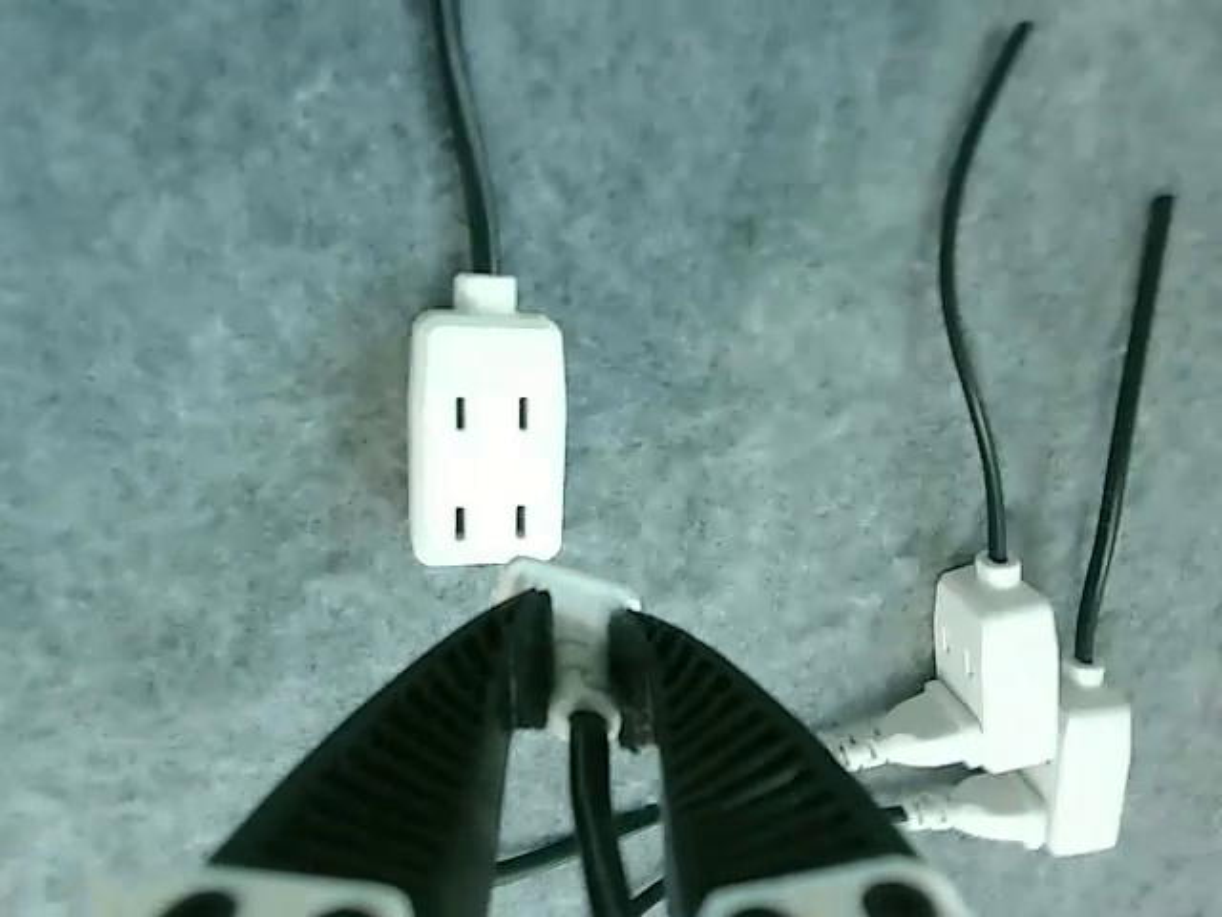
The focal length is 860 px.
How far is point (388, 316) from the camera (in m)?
0.166
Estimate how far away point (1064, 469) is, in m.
0.234
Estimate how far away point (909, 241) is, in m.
0.197
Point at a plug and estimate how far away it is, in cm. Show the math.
Location: (485, 383)
Opposite edges: (486, 276), (486, 562)
Apparent size = 562 - 276 = 286 px
Physical size ≈ 5.4 cm
Depth = focal length * physical size / apparent size = 860 * 5.4 / 286 = 16.2 cm
